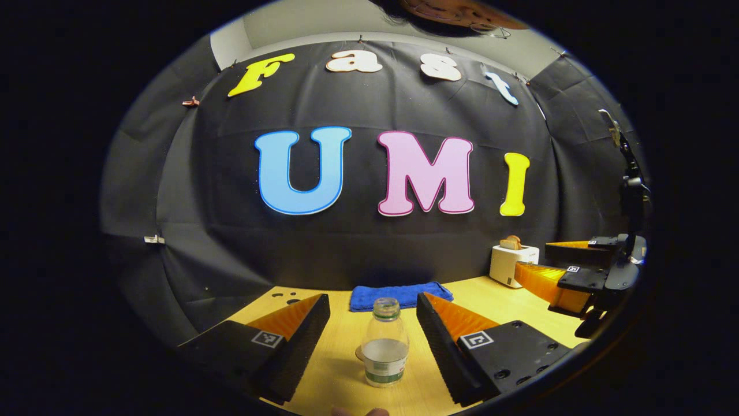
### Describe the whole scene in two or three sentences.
A fisheye view shows a light wooden table with a clear bottle between two black and orange gripper jaws, a blue towel behind it and a white toaster to the right. Another black and orange gripper reaches in from the right side. Behind the table hangs a black cloth with colourful letters spelling "Fast UMI".

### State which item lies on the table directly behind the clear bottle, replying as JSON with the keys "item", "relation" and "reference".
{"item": "blue towel", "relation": "behind", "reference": "clear bottle"}

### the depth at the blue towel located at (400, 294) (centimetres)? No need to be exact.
The blue towel located at (400, 294) sits about 56 cm away.

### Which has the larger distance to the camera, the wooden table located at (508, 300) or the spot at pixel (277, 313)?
The wooden table located at (508, 300) lies farther out.

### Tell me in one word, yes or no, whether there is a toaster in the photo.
Yes

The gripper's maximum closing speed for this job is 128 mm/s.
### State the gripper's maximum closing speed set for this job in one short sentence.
The maximum closing speed is 128 mm/s.

